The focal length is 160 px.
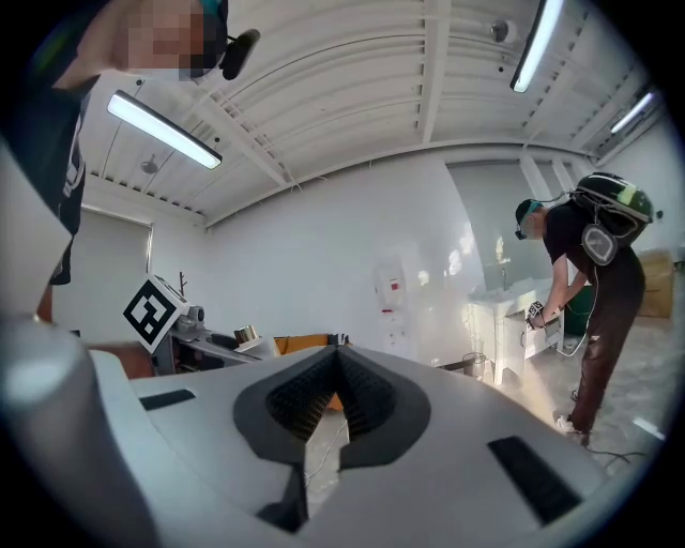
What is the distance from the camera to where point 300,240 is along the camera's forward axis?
206.4 centimetres

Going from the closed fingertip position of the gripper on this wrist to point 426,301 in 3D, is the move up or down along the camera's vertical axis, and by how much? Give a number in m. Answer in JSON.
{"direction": "down", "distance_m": 0.309}

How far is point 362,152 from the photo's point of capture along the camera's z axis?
5.914ft

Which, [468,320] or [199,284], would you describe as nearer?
[468,320]

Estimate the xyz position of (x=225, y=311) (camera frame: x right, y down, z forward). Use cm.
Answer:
(-188.1, 72.2, 228.2)

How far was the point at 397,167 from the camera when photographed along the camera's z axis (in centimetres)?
183.7

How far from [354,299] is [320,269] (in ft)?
1.803

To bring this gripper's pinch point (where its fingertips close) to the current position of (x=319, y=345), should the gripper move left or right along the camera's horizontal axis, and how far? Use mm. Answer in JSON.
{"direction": "left", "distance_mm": 214}

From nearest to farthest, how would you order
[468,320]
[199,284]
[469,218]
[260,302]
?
[468,320], [469,218], [260,302], [199,284]

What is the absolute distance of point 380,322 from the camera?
1421mm

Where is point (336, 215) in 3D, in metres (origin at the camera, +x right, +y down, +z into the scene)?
(-0.038, -0.664, 1.974)

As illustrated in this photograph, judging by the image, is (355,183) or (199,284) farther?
(199,284)

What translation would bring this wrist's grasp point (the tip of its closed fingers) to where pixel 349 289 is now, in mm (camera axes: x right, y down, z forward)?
(120, 193, 1733)

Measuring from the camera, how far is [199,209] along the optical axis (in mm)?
2237

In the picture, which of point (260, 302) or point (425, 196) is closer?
point (425, 196)

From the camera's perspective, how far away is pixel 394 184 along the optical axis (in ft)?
5.994

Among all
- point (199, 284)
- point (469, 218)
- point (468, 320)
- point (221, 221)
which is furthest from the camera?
point (221, 221)

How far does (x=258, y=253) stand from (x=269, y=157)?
4.299ft

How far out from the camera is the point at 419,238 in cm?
170.2

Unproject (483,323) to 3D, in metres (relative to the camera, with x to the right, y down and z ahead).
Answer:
(1.449, 0.562, 1.260)

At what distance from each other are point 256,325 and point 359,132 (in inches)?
113.71

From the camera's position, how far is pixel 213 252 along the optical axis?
2.515 metres

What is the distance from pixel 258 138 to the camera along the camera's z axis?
1.405 meters

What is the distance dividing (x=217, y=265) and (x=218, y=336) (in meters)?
2.995

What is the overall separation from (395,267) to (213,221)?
10.166 ft

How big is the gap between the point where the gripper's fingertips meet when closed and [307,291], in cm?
191.1

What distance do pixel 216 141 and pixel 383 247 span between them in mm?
2227
